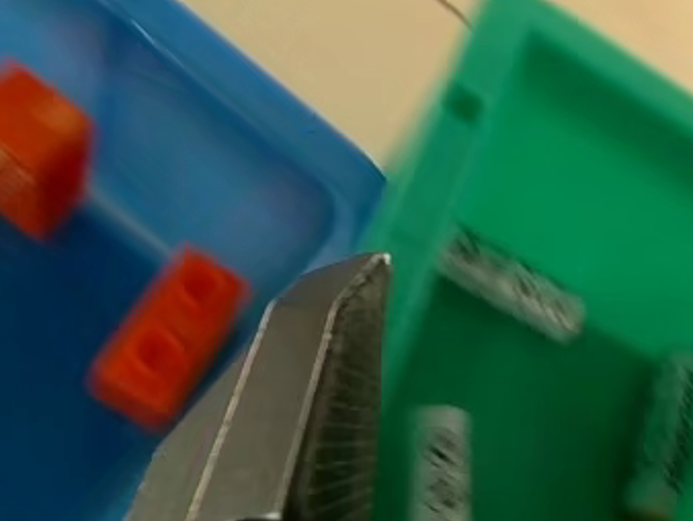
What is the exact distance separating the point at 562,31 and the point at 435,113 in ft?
0.102

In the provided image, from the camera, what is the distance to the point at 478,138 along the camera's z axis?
13.9 centimetres

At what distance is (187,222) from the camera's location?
187 mm

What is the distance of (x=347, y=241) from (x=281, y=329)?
0.071 meters

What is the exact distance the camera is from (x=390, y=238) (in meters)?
0.127

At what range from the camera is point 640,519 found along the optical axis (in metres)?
0.203

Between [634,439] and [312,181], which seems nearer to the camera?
[312,181]

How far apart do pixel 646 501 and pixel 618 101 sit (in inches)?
4.22

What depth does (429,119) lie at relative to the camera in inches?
5.39

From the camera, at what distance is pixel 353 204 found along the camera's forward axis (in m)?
0.146

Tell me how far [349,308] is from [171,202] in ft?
0.381

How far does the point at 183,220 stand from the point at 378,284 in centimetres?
10.6

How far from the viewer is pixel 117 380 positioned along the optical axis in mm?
165

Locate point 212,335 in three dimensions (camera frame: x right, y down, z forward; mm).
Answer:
(-27, 15, 173)

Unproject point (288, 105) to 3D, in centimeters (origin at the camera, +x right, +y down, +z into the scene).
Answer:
(-1.0, -2.8, 14.8)

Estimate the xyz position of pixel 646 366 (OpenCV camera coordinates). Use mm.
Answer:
(85, 30, 223)

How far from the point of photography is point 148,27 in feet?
0.473

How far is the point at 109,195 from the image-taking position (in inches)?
7.41
